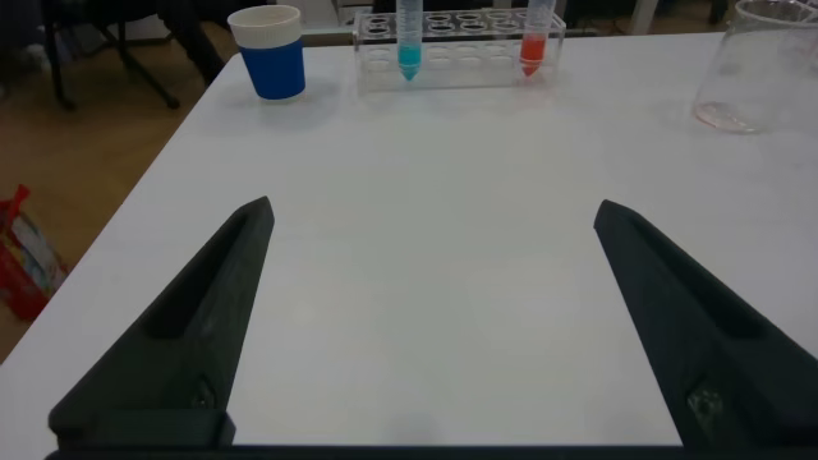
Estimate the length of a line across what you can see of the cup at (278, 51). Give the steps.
True size: about 6.3 cm
Opposite edges: (243, 55), (302, 50)
Apparent size = sqrt((302 - 243)^2 + (55 - 50)^2) = 59 px
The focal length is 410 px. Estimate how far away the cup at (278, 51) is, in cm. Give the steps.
Depth = focal length * true size / apparent size = 410 * 6.3 / 59 = 43.8 cm
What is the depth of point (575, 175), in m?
0.380
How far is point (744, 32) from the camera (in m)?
0.370
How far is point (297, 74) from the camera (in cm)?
48.1
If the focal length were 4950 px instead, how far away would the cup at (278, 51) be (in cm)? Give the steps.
Depth = focal length * true size / apparent size = 4950 * 6.3 / 59 = 528.6 cm
